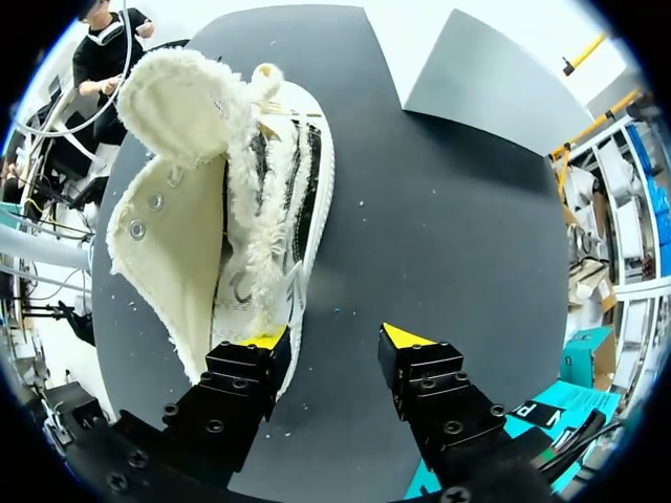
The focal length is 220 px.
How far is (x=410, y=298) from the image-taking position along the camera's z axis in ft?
0.57

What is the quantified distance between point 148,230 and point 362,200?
0.516 ft

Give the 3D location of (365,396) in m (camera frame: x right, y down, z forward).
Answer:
(0.024, 0.125, 0.156)

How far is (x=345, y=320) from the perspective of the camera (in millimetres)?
166

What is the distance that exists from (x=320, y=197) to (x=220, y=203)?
8.1cm

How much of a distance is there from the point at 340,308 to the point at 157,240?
0.14 m

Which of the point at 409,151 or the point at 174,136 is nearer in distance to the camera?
the point at 174,136

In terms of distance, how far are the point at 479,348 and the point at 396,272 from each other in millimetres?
123

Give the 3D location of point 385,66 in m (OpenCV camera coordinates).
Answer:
(0.065, -0.244, 0.217)

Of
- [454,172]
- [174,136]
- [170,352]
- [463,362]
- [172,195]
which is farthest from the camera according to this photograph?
[454,172]

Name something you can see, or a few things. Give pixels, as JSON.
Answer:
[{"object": "shoe", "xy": [231, 210]}]

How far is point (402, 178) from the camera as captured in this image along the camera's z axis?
0.19 m

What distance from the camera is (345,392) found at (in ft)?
0.51

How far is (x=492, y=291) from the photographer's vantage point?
0.18m

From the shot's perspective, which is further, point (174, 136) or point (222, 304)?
point (222, 304)

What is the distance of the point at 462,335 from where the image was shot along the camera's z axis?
0.17 m

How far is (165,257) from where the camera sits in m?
0.10

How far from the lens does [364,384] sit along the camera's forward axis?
15.8 centimetres
